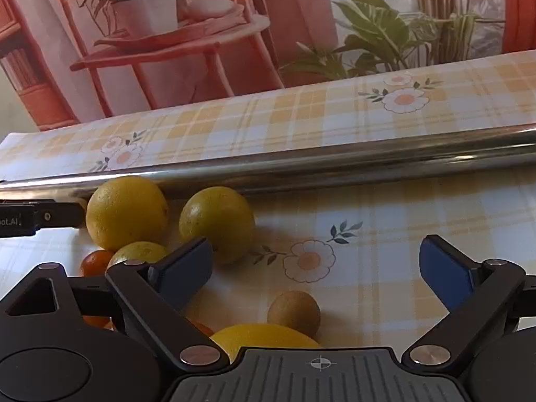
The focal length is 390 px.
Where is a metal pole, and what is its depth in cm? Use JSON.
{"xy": [533, 143], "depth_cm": 22.4}
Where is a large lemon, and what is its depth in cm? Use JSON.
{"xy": [233, 337], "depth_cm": 14.7}
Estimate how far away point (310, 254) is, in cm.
22.7
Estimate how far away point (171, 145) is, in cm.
34.7
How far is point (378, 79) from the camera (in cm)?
36.2
